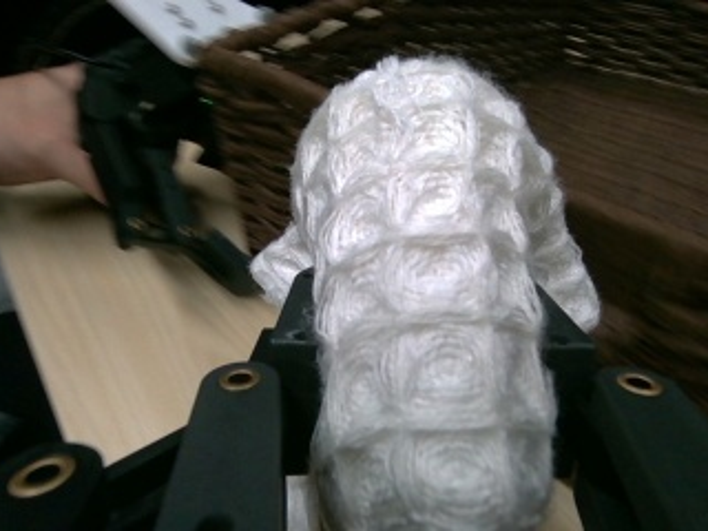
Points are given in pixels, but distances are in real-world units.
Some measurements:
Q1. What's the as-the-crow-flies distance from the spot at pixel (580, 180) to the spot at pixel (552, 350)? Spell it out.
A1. twenty-nine centimetres

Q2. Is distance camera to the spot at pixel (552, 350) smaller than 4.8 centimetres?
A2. no

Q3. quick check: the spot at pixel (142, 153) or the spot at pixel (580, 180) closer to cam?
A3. the spot at pixel (142, 153)

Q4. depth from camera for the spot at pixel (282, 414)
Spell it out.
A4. six centimetres

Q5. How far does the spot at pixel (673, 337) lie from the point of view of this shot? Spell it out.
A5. twelve centimetres

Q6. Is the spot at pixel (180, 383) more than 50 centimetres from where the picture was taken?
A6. no

